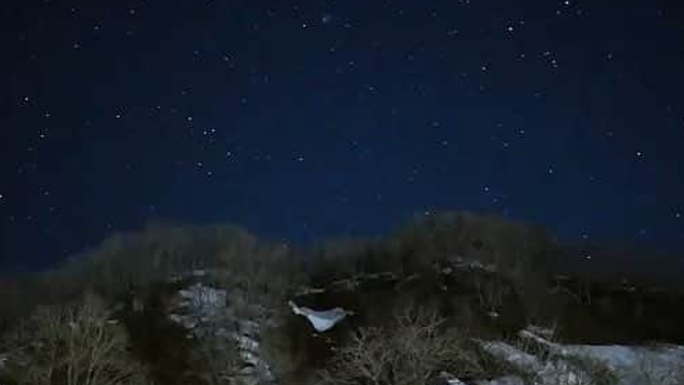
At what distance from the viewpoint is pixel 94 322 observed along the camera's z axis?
28.2 metres

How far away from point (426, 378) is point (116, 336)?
48.1 feet

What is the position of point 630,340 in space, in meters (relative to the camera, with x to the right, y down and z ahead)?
(38.07, 19.76, 82.01)

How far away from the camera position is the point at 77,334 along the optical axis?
27219 millimetres

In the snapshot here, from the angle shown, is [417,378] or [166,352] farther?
[166,352]

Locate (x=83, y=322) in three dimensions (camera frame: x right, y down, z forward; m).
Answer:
(-13.63, 6.86, 30.26)

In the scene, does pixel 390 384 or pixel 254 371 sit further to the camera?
pixel 254 371

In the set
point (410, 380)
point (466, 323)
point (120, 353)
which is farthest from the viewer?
point (466, 323)

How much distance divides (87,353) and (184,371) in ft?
150

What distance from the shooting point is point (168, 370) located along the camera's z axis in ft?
231

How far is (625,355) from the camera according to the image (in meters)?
66.4

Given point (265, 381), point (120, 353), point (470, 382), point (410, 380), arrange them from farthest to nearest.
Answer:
point (265, 381) → point (470, 382) → point (120, 353) → point (410, 380)

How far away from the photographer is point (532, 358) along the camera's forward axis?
62.5m

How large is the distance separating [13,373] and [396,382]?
52953 mm

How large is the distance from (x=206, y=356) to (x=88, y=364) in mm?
48382

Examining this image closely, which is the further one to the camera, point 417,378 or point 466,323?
point 466,323

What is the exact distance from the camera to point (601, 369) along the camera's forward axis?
5038 cm

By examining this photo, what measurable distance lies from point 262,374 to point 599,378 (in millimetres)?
36756

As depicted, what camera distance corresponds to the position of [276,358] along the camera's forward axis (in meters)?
72.7

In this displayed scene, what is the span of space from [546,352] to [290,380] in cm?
2800

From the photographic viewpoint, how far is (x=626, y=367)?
61.9 meters

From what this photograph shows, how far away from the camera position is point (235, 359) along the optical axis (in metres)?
71.3

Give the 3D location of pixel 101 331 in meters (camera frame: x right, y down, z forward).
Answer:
(-11.39, 6.62, 27.23)
